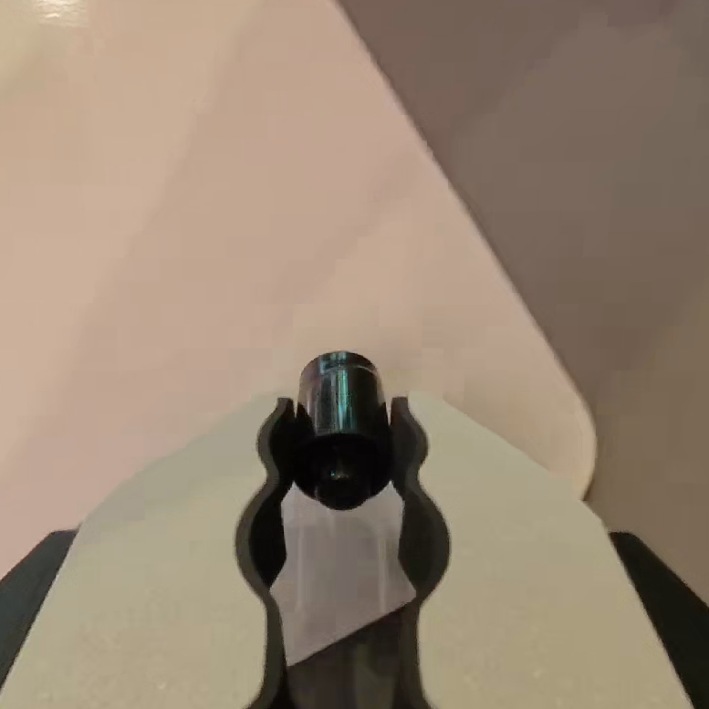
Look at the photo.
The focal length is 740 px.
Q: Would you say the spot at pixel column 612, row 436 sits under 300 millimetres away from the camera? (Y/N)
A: Y
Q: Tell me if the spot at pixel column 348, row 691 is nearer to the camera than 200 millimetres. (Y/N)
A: Y
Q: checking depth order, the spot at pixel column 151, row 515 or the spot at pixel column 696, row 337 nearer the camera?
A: the spot at pixel column 151, row 515
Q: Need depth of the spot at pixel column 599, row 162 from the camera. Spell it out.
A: one hundred ninety-two millimetres
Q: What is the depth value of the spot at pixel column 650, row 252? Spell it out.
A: one hundred eighty-four millimetres
